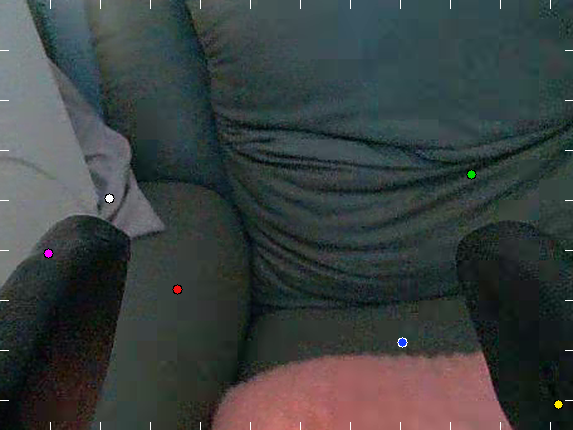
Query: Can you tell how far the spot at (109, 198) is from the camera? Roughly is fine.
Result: 541 mm.
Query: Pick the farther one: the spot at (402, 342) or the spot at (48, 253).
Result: The spot at (402, 342).
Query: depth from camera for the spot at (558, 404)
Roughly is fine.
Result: 70 mm.
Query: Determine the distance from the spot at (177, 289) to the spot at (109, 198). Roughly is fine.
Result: 141 mm.
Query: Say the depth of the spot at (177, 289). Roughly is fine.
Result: 474 mm.
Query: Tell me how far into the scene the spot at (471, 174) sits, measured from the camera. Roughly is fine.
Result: 573 mm.
